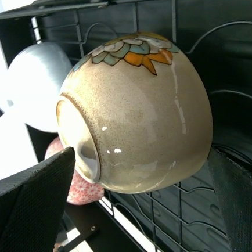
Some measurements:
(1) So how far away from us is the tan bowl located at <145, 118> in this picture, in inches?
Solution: about 4.3 inches
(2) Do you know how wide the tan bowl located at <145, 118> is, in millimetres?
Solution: about 94 millimetres
